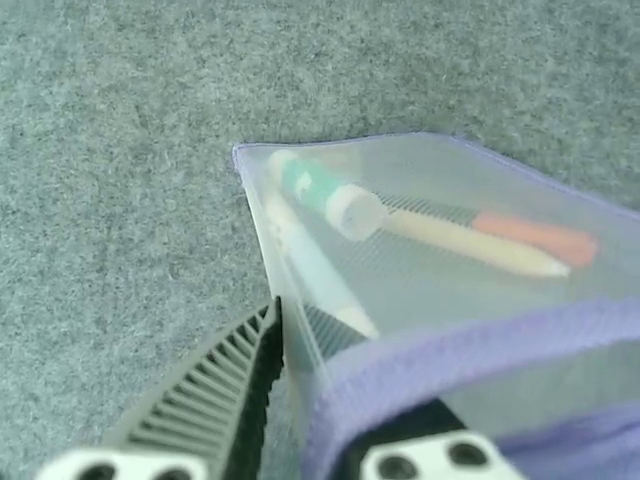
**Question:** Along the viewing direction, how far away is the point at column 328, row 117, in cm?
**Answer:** Maybe 27.8 cm.

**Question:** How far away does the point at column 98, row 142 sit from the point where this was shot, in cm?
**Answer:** 26.3 cm from the camera.

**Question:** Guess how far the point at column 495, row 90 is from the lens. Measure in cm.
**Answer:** Looks like 29.1 cm.

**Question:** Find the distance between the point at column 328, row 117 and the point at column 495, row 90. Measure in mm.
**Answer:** My estimate is 110 mm.

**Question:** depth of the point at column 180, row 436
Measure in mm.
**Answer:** 81 mm from the camera.

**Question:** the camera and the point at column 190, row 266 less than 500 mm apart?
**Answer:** Yep

